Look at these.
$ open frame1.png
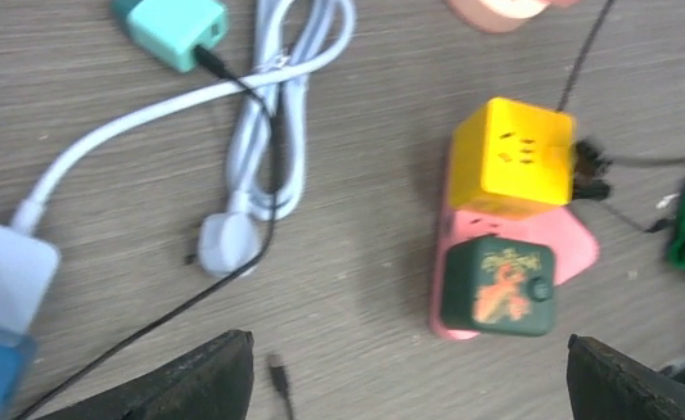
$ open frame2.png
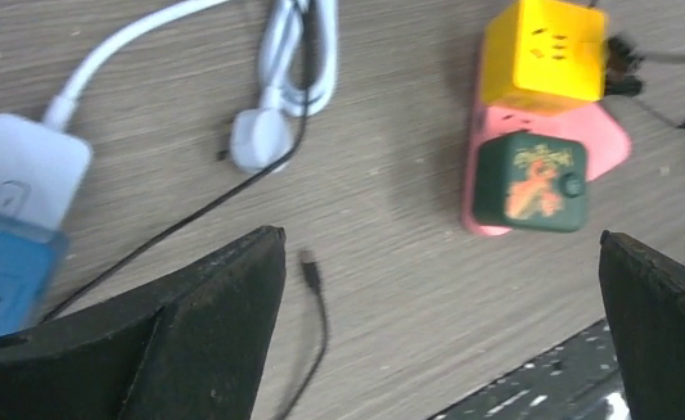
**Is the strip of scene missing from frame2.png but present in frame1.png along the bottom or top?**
Top.

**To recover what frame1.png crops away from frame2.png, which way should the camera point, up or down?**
Down.

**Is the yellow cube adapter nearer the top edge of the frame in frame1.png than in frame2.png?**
No.

